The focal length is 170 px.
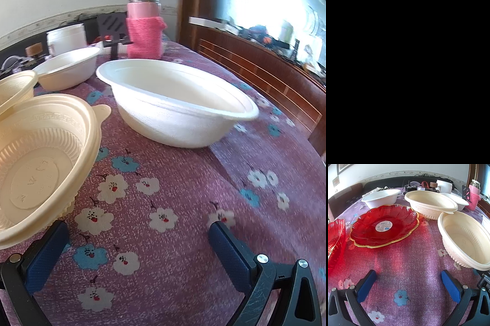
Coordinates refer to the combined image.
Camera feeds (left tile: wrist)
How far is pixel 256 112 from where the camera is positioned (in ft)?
0.40

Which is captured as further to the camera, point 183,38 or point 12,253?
point 183,38

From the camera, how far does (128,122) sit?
0.469 ft

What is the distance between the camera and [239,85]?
27.3 cm

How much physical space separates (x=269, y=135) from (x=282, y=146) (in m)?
0.03

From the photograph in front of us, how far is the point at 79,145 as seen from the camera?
134 mm

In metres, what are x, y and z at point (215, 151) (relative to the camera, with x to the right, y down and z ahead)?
(0.054, -0.012, 0.167)

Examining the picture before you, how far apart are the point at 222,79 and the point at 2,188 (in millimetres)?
274

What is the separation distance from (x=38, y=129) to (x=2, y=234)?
0.12 meters

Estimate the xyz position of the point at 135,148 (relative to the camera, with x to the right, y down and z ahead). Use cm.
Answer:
(-2.6, -1.4, 15.7)

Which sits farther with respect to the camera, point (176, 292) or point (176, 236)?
point (176, 236)

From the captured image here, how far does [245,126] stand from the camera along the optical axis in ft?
0.68

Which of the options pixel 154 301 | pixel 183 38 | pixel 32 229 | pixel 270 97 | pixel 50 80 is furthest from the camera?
pixel 183 38

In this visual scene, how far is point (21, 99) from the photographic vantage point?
12.5 centimetres

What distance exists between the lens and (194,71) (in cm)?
19.6

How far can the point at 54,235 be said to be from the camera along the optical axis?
7.8 centimetres

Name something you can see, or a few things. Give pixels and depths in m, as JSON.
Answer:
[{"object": "black stand", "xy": [114, 29], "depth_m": 0.245}, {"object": "pink flask", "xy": [144, 32], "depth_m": 0.269}, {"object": "wooden rail", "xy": [265, 74], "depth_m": 0.659}, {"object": "white jar", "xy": [67, 37], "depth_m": 0.233}]

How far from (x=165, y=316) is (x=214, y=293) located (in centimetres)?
3.6
